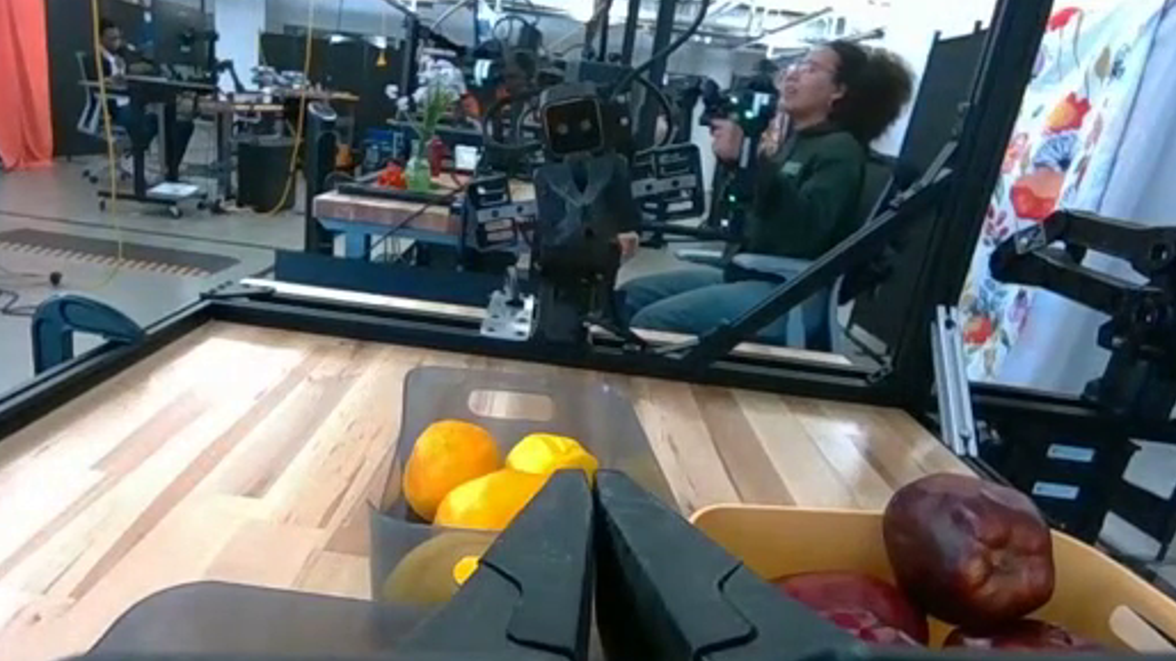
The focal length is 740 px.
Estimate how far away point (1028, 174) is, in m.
3.46
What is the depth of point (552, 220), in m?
0.59
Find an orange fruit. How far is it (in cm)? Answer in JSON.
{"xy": [456, 456], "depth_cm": 43.5}
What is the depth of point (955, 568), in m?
0.29
